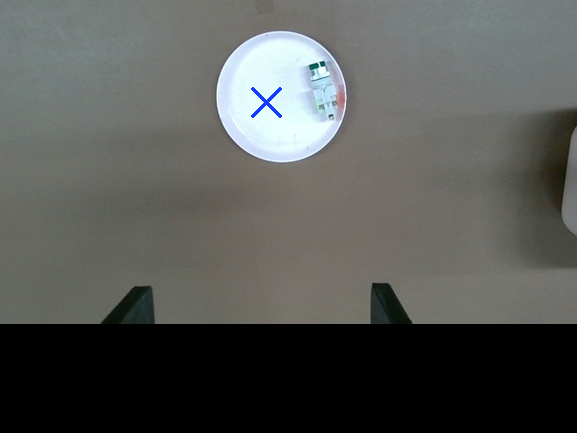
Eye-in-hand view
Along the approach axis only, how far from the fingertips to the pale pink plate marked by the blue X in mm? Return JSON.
{"estimate_mm": 384}
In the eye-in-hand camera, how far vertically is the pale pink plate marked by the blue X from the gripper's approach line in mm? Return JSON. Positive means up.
{"up_mm": 104}
